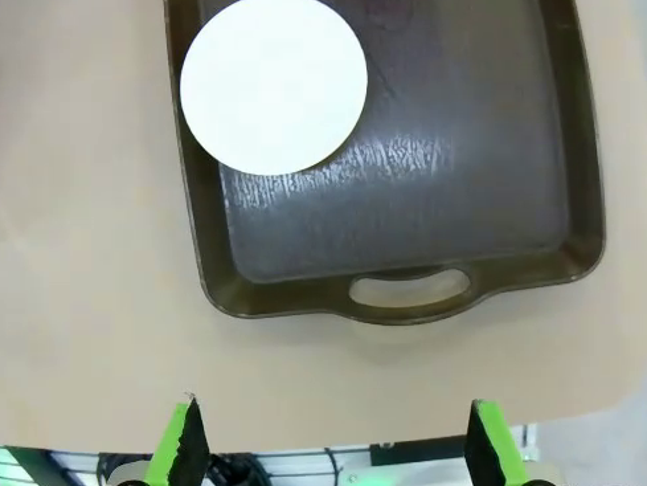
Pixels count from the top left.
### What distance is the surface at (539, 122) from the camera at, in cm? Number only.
31.6

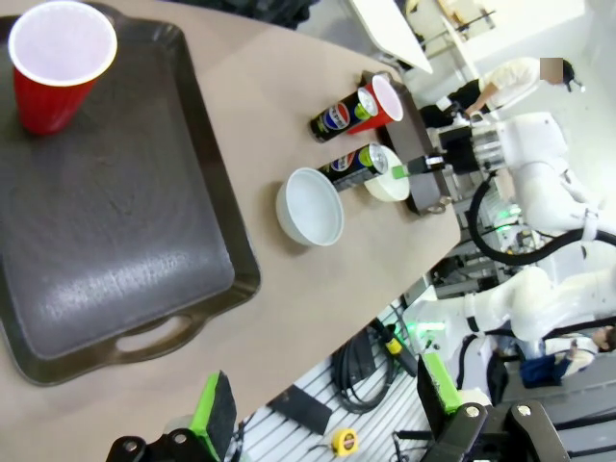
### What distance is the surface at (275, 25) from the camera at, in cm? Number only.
64.2

